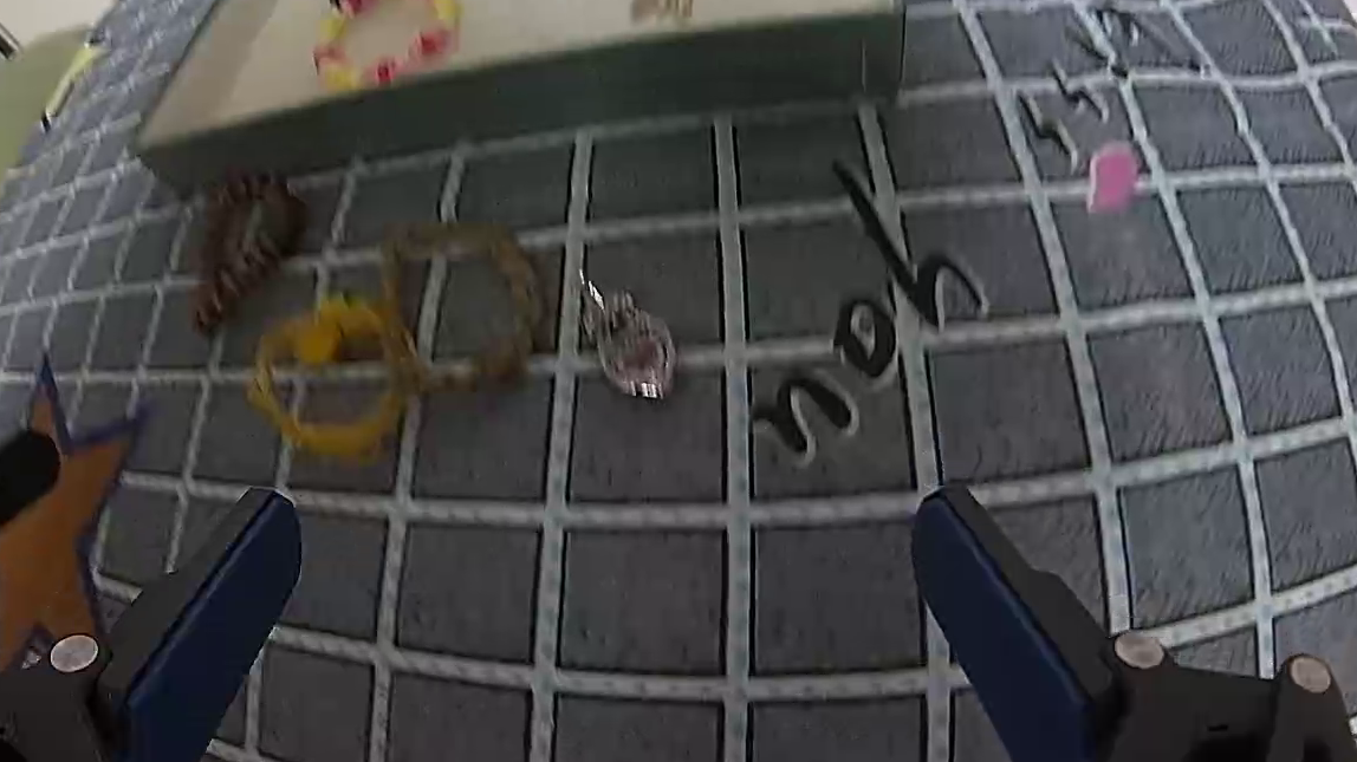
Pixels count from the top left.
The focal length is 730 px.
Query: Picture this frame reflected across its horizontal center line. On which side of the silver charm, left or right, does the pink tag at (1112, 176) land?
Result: right
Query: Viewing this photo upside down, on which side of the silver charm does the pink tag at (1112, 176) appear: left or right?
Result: left
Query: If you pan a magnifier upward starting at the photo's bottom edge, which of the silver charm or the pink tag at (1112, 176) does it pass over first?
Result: the silver charm
